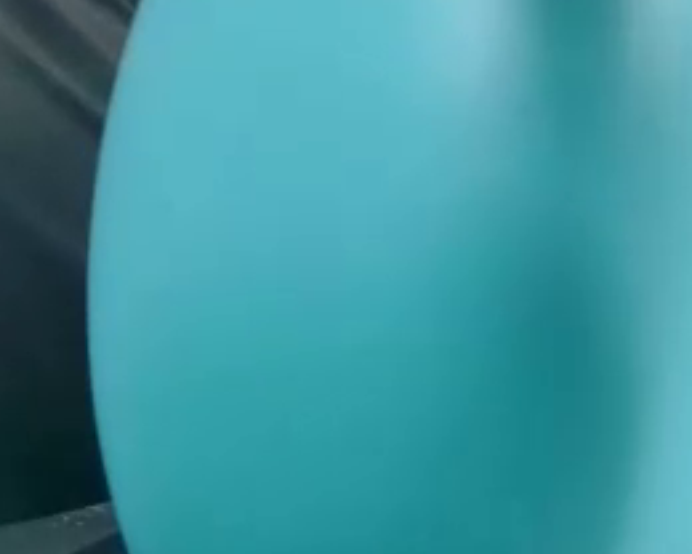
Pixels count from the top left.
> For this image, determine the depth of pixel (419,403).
approximately 7.8 cm
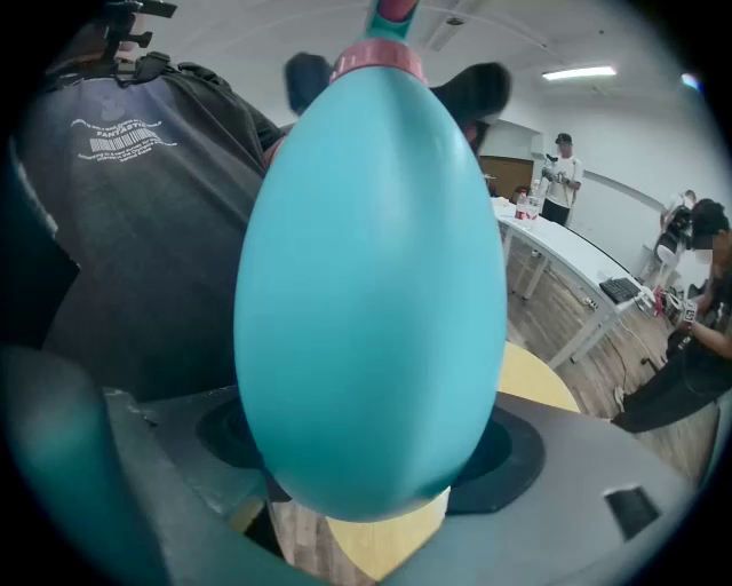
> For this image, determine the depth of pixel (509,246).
approximately 111.8 cm
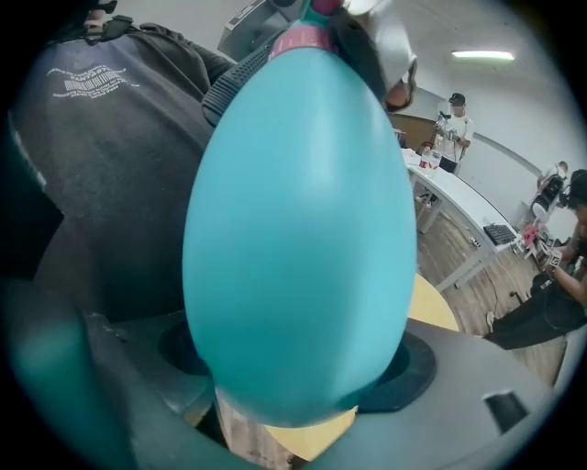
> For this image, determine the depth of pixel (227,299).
approximately 8.5 cm
